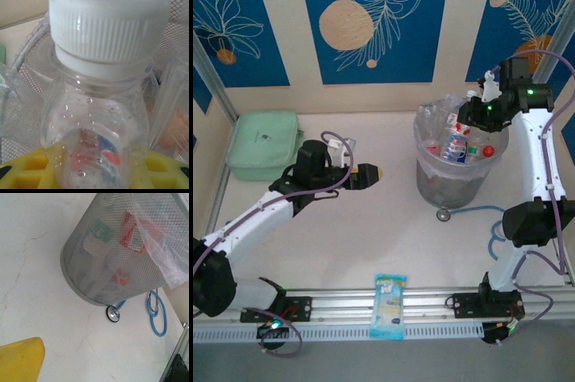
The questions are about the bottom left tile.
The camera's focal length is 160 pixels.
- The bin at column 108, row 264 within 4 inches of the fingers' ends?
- No.
